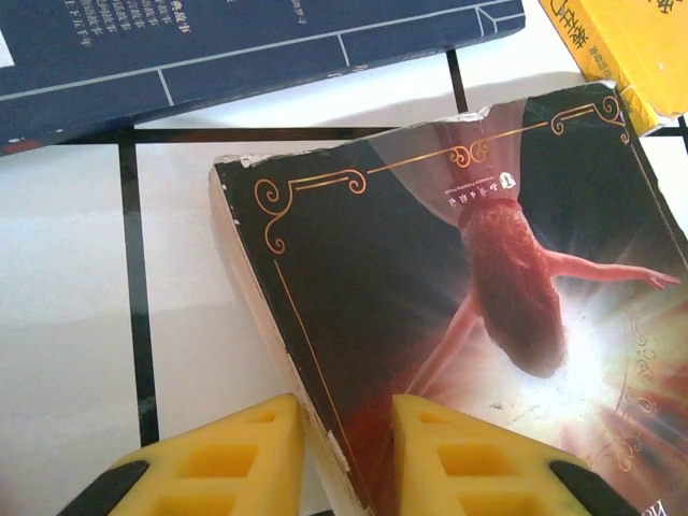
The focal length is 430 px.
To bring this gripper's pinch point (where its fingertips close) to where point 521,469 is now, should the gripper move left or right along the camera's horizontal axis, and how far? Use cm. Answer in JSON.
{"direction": "right", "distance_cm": 2.5}

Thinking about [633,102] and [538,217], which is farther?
[633,102]

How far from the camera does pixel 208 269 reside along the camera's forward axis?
0.347ft

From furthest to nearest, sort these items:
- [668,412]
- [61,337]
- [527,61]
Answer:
[527,61]
[668,412]
[61,337]

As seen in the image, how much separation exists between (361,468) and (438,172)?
7.5 cm

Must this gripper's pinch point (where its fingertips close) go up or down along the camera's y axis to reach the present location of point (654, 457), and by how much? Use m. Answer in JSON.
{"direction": "down", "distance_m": 0.020}

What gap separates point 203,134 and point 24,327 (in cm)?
6.1

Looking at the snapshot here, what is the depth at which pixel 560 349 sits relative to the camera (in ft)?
0.380

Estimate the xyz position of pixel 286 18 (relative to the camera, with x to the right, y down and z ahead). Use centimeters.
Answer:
(-1.5, -6.6, 11.4)

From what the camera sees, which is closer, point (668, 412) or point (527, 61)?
point (668, 412)

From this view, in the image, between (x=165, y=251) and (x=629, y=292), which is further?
(x=629, y=292)

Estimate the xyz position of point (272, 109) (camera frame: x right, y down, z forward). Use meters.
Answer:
(-0.019, -0.042, 0.119)

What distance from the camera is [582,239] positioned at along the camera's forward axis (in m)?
0.127

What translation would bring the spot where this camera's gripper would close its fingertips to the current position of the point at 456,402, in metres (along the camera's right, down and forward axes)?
(0.026, 0.000, 0.009)

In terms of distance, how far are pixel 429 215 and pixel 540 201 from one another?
1.50 inches

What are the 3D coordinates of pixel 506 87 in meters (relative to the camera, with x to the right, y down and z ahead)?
(0.056, -0.059, 0.144)

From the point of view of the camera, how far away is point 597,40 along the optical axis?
150mm

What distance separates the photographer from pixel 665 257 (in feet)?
0.449

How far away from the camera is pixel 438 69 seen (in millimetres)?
137

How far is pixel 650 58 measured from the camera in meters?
0.148

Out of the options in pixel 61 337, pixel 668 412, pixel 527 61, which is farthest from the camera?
pixel 527 61

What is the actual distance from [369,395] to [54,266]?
77 millimetres

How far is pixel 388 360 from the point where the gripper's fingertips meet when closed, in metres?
0.015

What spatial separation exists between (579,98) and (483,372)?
0.095 metres

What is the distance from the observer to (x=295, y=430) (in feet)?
0.255

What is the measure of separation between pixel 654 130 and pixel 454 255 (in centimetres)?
10.4

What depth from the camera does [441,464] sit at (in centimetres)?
6.4
